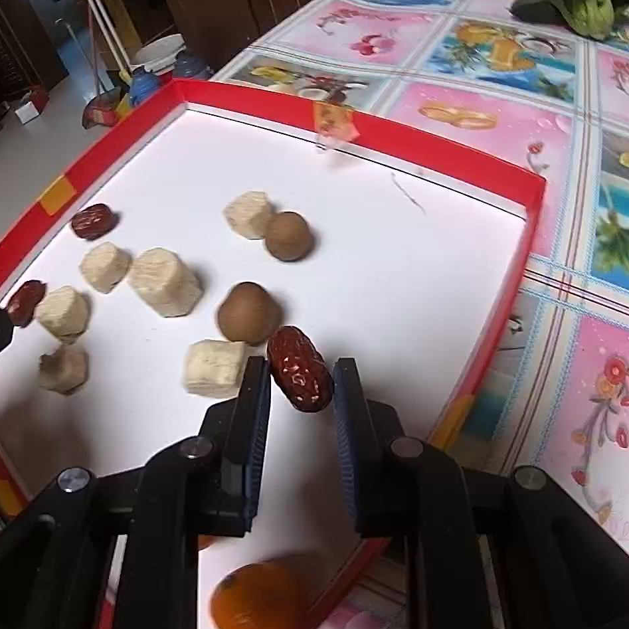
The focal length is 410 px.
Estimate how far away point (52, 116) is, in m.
2.352
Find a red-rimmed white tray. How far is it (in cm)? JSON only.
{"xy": [422, 223], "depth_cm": 19.1}
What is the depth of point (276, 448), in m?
0.142
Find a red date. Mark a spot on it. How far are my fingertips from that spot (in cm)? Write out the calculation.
Where the fingertips would meet: at (303, 375), depth ≈ 12.9 cm
Red date: at (299, 372), depth ≈ 11.2 cm
Ahead = object depth - fingertip depth = 11.2 - 12.9 = -1.7 cm
Right of the fingertips ≈ -0.1 cm
Down from the fingertips ≈ -0.6 cm
Total distance = √(ahead² + right² + down²) = √((-1.7)² + (-0.1)² + (-0.6)²) = 1.8 cm
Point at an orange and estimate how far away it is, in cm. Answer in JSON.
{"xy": [259, 604], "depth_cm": 8.9}
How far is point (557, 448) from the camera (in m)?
0.121
